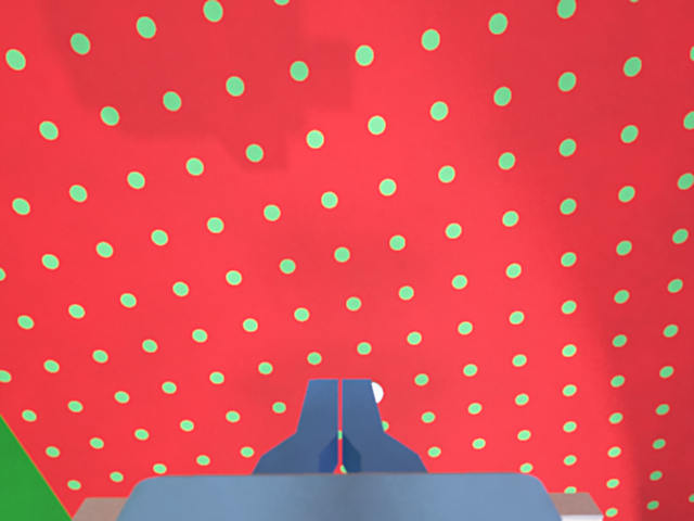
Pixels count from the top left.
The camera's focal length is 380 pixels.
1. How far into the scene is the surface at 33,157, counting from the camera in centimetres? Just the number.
19.7
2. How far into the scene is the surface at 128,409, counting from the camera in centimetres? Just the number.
25.4
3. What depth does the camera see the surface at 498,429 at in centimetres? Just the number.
27.0
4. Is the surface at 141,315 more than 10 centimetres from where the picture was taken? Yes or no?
Yes.
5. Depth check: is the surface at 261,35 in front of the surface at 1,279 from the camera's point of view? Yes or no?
Yes.
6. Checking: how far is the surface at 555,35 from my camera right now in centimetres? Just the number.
18.4
